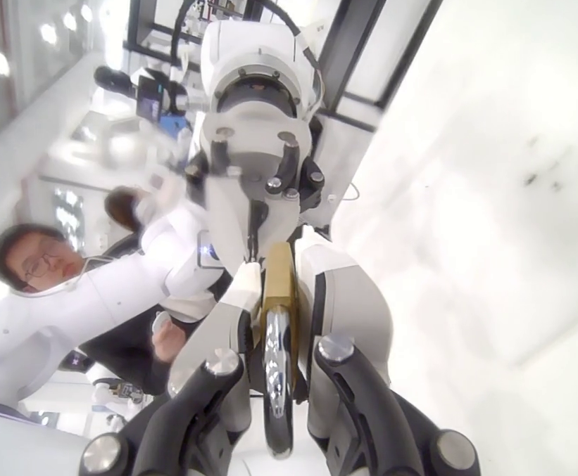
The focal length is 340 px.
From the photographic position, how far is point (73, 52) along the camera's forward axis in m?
4.794

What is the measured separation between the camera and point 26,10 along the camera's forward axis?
3915 mm

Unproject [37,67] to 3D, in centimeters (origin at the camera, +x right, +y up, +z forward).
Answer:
(-319.4, 218.1, 436.5)

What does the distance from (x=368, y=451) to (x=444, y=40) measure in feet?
1.569

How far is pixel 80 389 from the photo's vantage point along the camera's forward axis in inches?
151.53

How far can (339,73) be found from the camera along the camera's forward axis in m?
1.241

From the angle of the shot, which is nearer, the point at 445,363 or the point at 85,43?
the point at 445,363

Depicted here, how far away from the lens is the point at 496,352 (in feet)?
0.885

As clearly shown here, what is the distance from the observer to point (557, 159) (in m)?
0.257

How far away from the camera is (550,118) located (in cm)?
27.0

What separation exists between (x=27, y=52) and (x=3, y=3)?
602mm

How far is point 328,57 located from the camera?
4.423 ft

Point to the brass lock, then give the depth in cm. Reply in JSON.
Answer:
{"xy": [276, 285], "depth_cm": 10.3}

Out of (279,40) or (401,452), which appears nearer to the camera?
(401,452)

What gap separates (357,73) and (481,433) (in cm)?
120.6

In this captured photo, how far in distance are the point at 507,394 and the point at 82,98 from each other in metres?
5.701

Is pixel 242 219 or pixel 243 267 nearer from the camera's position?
pixel 243 267

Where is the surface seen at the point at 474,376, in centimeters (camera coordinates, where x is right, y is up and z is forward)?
(16.5, -12.3, 28.4)
